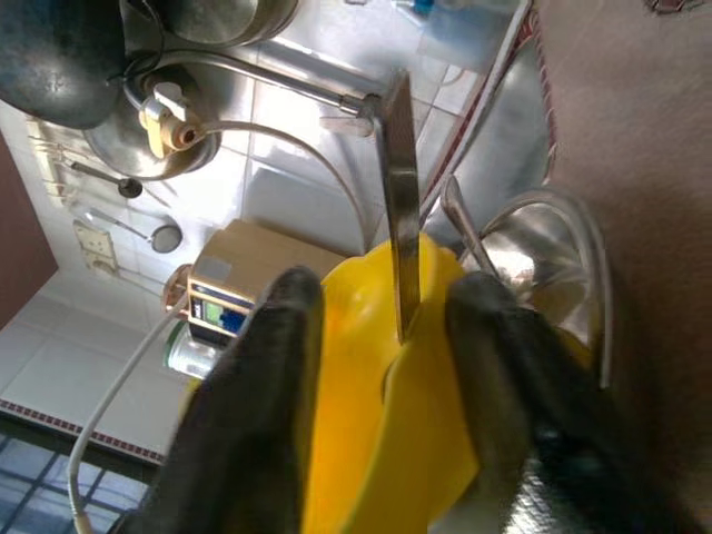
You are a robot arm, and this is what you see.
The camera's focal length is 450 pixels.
**Question:** Which one's further back, the spot at <691, 296> or the spot at <220, 338>?
**Answer:** the spot at <220, 338>

**Question:** how far is the spot at <63, 111> from the spot at <691, 296> in real life
Don't use digits.
**Answer:** sixty-two centimetres

**Question:** Could you estimate how far the spot at <28, 124> is from the camera? Don't use digits.
**Answer:** seventy-seven centimetres

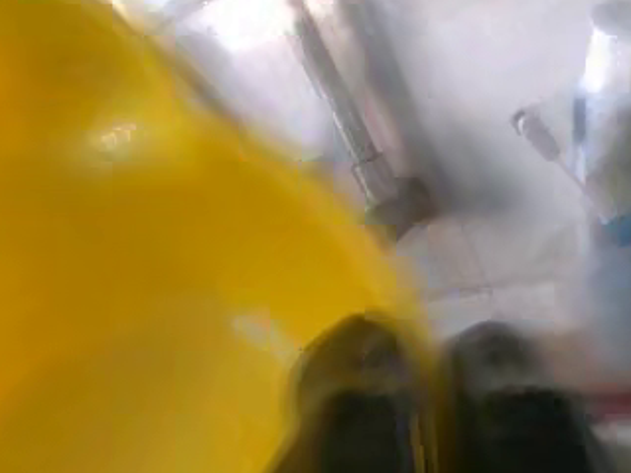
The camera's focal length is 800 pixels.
**Question:** Which one's further back, the bowl at <12, 418> or the spot at <499, 345>?
**Answer:** the bowl at <12, 418>

**Question:** how far is the spot at <0, 174> from the bowl at <12, 418> in real life
Don't use digits.
**Answer:** five centimetres

**Question:** Could you estimate how far the spot at <40, 105> is from the camera? Don't use digits.
**Answer:** thirteen centimetres

